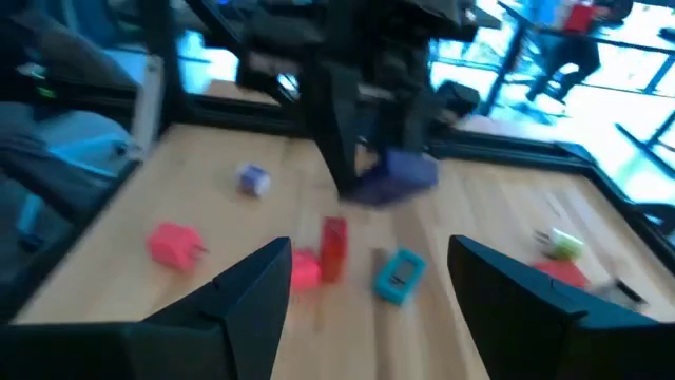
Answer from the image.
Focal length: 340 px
If the end effector wanted to touch the small blue block at pixel (397, 280), how should it shift along each of its own axes? No need to be exact.
Answer: right 5 cm, down 16 cm, forward 21 cm
